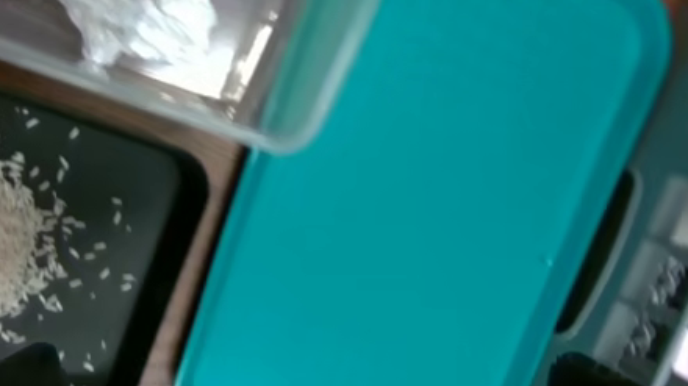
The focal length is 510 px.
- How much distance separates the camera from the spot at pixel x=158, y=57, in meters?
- Looks like 0.248 m.
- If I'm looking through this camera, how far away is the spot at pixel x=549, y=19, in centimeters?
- 38.7 cm from the camera.
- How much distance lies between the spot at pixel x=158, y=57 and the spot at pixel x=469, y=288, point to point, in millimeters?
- Looks like 294 mm.
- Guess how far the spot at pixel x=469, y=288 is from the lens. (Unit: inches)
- Its depth is about 16.3 in.
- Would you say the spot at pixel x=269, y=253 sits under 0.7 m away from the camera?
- Yes.
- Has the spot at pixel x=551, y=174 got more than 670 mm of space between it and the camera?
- No.
